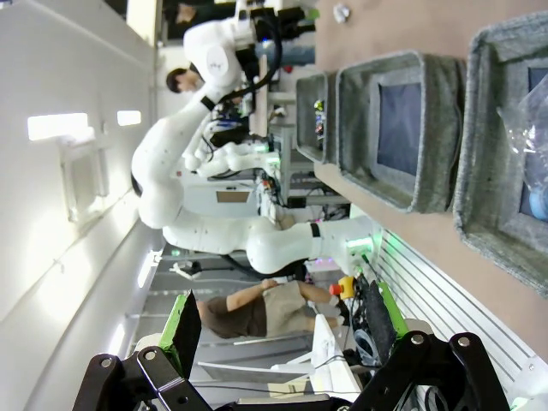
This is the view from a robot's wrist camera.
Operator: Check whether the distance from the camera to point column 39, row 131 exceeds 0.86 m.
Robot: Yes.
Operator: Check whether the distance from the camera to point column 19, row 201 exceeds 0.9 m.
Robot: Yes.
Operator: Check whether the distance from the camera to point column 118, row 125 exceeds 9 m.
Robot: No.
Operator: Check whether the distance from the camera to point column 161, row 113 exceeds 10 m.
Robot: No.
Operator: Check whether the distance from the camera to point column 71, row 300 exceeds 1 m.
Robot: Yes.
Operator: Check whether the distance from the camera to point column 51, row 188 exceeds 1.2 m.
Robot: Yes.
